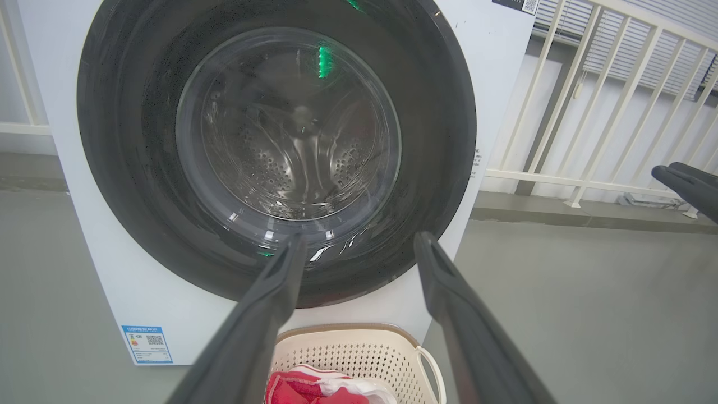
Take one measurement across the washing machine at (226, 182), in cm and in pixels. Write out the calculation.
Real size ≈ 59.9 cm
Opposite edges: (67, 182), (479, 182)
Size in the image = 479 - 67 = 412 px
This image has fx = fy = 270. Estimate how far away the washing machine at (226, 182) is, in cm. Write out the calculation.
Distance = focal length · real size / size in the image = 270 · 59.9 / 412 = 39.3 cm
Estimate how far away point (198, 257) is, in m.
0.396
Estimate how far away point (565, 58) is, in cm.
142.5
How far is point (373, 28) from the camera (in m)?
0.303
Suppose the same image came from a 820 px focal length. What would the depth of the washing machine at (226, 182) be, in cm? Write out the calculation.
Distance = focal length · real size / size in the image = 820 · 59.9 / 412 = 119.2 cm
